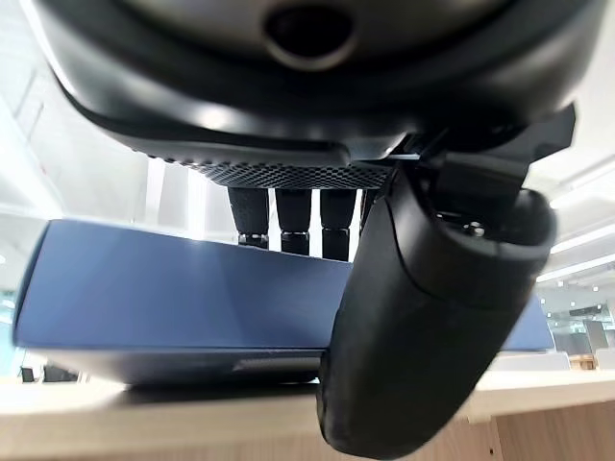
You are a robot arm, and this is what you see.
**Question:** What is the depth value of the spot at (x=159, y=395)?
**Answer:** 0.147 metres

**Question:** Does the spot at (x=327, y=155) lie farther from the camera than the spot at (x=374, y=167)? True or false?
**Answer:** false

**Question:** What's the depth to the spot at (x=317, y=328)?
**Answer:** 0.115 metres

